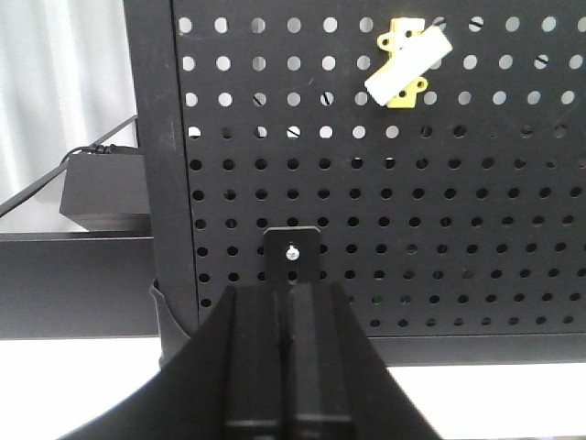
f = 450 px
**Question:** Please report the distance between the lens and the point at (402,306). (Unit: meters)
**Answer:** Somewhere near 0.253 m.

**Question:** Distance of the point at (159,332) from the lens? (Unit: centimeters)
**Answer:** Around 25.5 cm.

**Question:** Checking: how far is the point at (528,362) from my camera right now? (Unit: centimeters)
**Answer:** The point at (528,362) sits about 26.9 cm away.

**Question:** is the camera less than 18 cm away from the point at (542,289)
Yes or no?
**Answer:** No

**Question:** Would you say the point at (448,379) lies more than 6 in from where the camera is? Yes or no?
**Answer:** Yes

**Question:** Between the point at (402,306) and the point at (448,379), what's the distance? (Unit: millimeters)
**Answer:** I get 53 mm.

